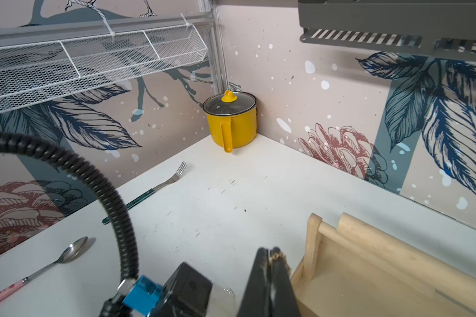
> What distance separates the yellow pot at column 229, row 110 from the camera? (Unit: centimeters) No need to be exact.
62
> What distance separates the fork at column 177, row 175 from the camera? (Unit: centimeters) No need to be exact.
59
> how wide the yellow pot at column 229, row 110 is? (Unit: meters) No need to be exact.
0.15
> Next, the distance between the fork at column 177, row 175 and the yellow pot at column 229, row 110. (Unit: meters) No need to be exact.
0.23
